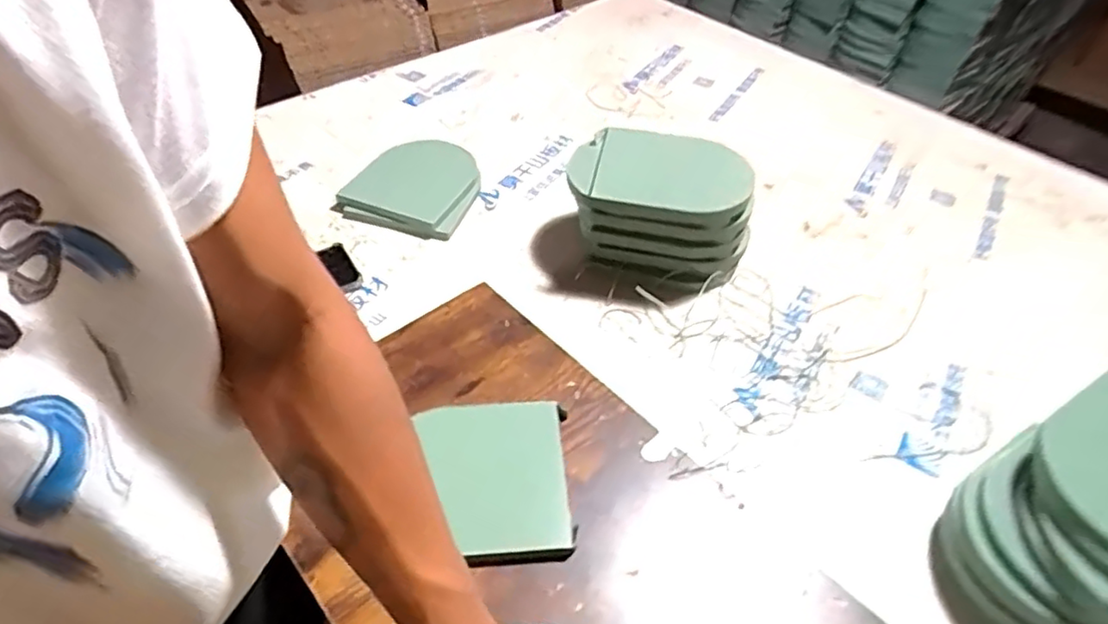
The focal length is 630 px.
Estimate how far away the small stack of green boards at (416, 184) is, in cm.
86.6
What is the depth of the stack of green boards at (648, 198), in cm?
74.8
